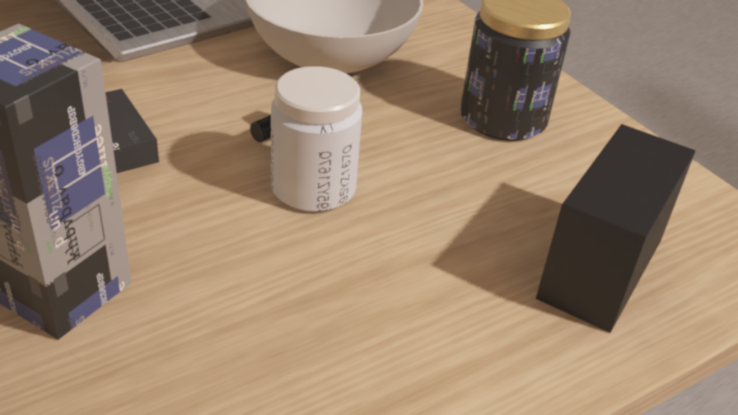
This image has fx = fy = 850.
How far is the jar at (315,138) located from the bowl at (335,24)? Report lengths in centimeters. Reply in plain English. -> I'd say 34.4 centimetres.
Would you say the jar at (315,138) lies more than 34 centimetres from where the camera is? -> Yes
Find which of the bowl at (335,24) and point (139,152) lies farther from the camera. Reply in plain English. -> That would be the bowl at (335,24).
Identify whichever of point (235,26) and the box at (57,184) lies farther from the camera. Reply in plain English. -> Point (235,26) is more distant.
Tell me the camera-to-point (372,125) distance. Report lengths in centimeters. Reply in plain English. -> Estimated at 83.5 centimetres.
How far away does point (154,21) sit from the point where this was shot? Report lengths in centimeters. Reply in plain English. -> I'd say 94.1 centimetres.
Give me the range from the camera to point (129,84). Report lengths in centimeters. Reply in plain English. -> About 86.1 centimetres.
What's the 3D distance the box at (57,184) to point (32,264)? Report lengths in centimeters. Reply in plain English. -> Best guess: 6.1 centimetres.
